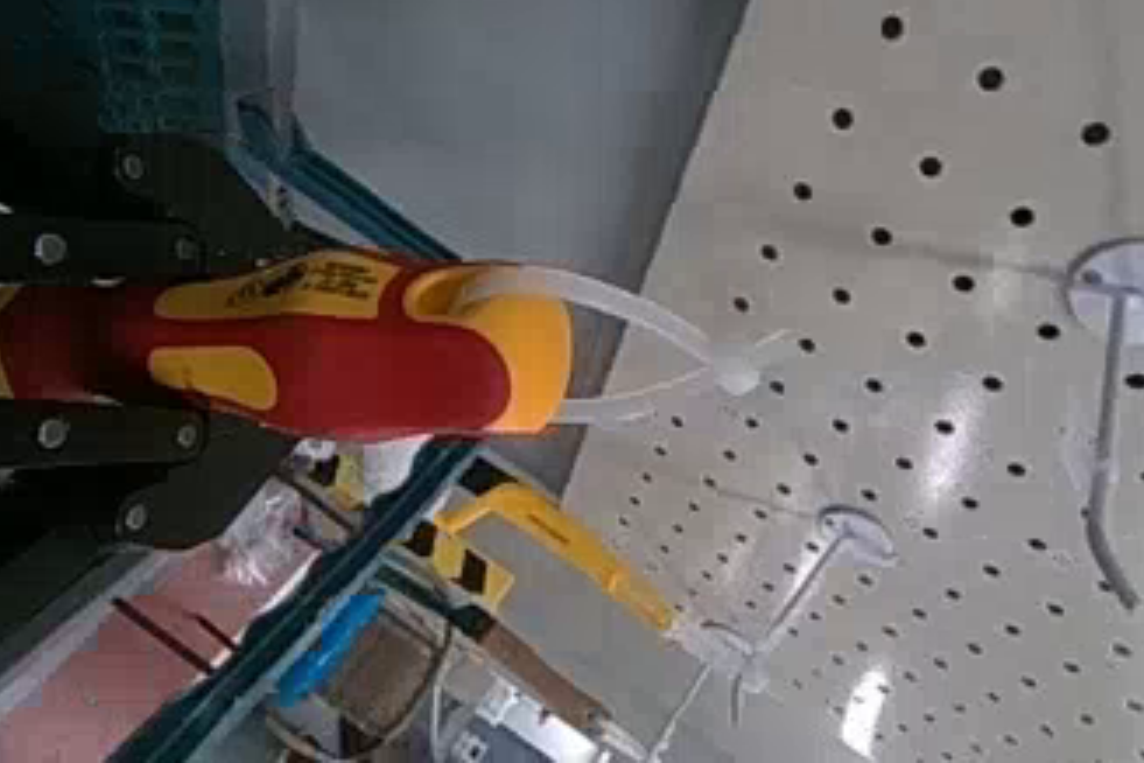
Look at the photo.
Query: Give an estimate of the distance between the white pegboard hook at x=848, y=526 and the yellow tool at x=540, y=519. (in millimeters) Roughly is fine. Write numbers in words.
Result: One hundred thirty-eight millimetres
